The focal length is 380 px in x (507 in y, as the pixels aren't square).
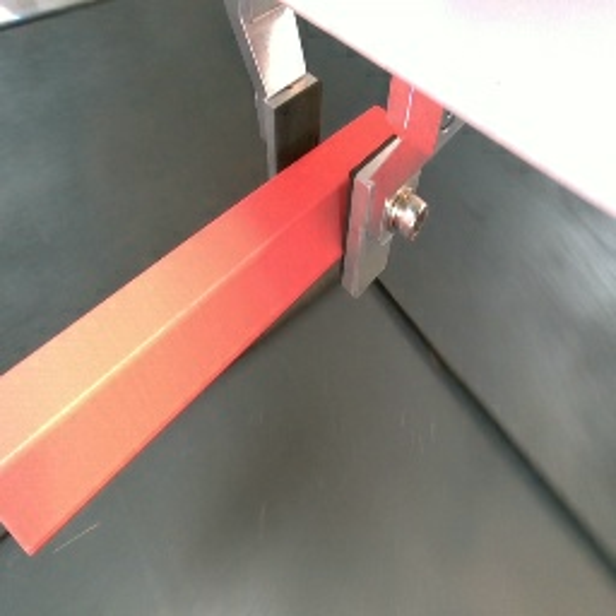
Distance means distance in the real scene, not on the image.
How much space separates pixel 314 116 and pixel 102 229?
177 mm

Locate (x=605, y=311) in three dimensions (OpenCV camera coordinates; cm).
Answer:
(21.5, 0.0, 26.3)

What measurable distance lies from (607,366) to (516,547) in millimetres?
115

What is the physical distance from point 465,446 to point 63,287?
30.4 centimetres

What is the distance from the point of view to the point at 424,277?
32.9cm

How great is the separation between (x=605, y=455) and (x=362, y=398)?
6.68 inches

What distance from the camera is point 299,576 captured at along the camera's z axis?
9.76 inches

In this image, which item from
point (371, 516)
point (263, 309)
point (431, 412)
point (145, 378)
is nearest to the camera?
point (145, 378)

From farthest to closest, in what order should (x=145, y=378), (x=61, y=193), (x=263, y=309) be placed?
(x=61, y=193) > (x=263, y=309) > (x=145, y=378)

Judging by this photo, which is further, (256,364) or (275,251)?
(256,364)

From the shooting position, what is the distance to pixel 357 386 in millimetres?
313

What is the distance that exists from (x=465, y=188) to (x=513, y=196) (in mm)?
37

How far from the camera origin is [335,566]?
25.2 cm

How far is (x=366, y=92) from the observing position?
13.69 inches

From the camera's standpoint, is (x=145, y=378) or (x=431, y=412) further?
(x=431, y=412)

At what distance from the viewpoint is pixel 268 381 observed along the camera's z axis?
0.311 meters

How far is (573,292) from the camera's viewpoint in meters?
0.273

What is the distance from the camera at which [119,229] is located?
0.259m

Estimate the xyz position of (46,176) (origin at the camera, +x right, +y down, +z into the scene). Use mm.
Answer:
(-161, -64, 236)

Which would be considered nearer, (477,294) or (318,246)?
(318,246)

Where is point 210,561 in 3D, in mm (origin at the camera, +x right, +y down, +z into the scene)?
(-60, 125, 249)

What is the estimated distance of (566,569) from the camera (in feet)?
0.849

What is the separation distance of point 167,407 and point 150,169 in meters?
0.196
